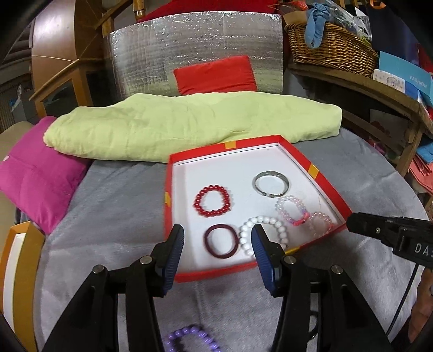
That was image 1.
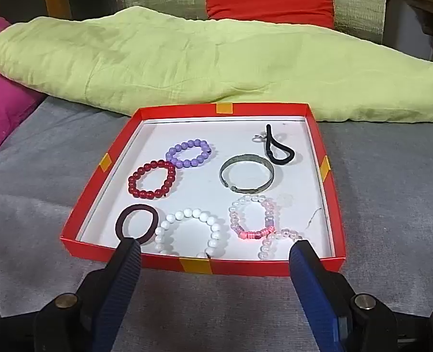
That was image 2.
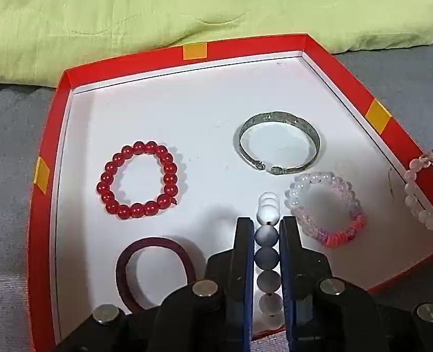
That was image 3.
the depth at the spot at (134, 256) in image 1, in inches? 8.2
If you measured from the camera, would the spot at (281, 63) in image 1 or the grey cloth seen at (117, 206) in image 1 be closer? grey cloth seen at (117, 206) in image 1
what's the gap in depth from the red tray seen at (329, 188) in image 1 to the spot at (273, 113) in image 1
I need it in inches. 6.9
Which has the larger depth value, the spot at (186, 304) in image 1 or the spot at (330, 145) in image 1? spot at (330, 145) in image 1
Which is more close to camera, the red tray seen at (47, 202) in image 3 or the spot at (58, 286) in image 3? spot at (58, 286) in image 3
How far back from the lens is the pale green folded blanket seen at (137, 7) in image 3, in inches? 11.6
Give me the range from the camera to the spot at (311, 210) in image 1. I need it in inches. 9.2
